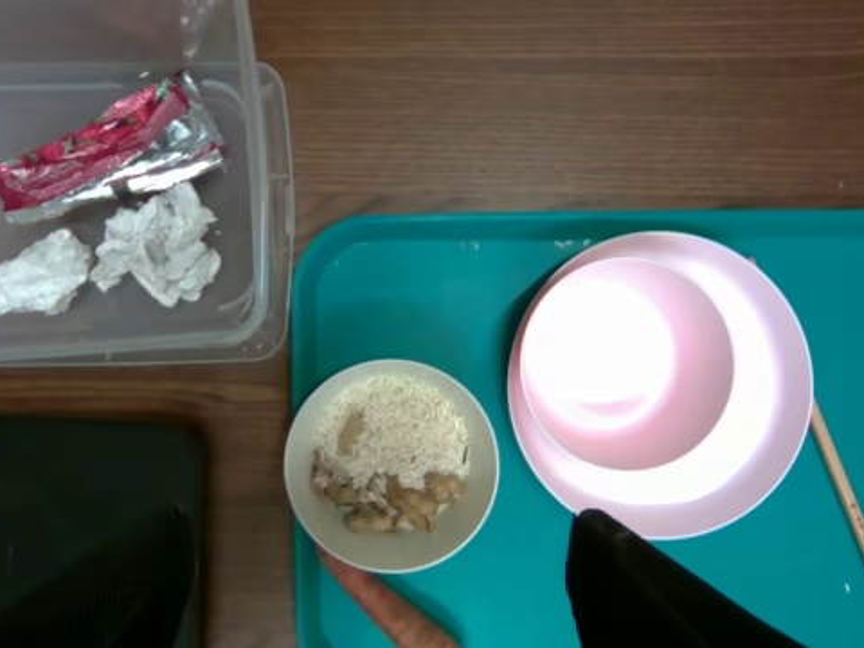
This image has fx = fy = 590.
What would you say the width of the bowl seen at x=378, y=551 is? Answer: ~12.1 cm
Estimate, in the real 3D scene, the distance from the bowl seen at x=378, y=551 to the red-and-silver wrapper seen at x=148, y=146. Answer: ~26.9 cm
